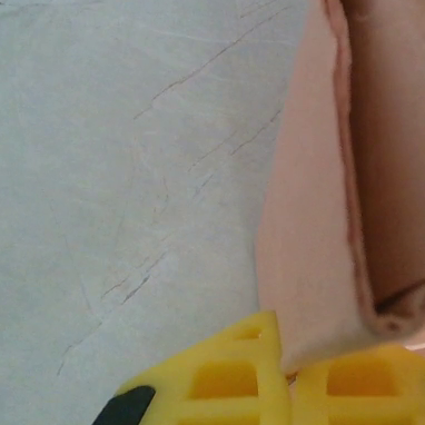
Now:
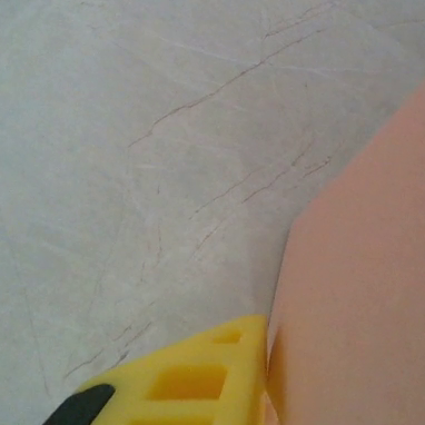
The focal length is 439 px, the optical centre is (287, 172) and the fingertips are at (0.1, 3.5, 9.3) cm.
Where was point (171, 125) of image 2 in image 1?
[167, 98]
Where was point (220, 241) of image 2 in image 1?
[216, 186]
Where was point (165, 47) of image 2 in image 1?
[155, 36]
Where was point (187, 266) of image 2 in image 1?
[190, 207]
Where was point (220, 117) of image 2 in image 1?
[207, 88]
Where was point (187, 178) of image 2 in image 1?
[184, 139]
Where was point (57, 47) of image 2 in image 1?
[68, 46]
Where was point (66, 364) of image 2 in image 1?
[102, 287]
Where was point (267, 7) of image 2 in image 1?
out of view
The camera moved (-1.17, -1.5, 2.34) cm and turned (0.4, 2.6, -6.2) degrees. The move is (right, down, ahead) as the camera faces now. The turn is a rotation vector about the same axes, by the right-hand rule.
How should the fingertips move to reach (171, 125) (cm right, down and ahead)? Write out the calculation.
Match in image 1: (167, 98)
Lens distortion: small
Without the rotation = (167, 98) rotated by (-0.4, -2.6, 6.2) degrees = (154, 86)
Parallax in y = 86 - 125 = -39 px
Pixels from centre = 86 - 172 = -86 px
Depth = (focal length * move down - pixels from centre * move ahead) / parallax = (439 * (-1.5) - (-86) * 2.34) / (-39) = (-658.5 - (-201.24)) / (-39) = -457.26 / (-39) = 11.7 cm
Right of the camera = (x - centre x) * depth / focal length = (171 - 287) * 11.7 / 439 = -3.1 cm
Down from the camera = (y - centre y) * depth / focal length = (125 - 172) * 11.7 / 439 = -1.3 cm
From the fingertips = (right, down, depth) - fingertips = (-3.1, -1.3, 11.7) - (0.1, 3.5, 9.3) = (-3.2, -4.8, 2.4) cm
Would closing now pinch that exact spot? no
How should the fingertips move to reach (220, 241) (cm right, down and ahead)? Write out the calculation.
Match in image 1: (216, 186)
Lens distortion: small
Without the rotation = (216, 186) rotated by (-0.4, -2.6, 6.2) degrees = (194, 180)
Parallax in y = 180 - 241 = -61 px
Pixels from centre = 180 - 172 = 8 px
Depth = (focal length * move down - pixels from centre * move ahead) / parallax = (439 * (-1.5) - 8 * 2.34) / (-61) = (-658.5 - 18.72) / (-61) = -677.22 / (-61) = 11.1 cm
Right of the camera = (x - centre x) * depth / focal length = (220 - 287) * 11.1 / 439 = -1.7 cm
Down from the camera = (y - centre y) * depth / focal length = (241 - 172) * 11.1 / 439 = 1.7 cm
From the fingertips = (right, down, depth) - fingertips = (-1.7, 1.7, 11.1) - (0.1, 3.5, 9.3) = (-1.8, -1.8, 1.8) cm
Would closing now pinch that exact spot? no
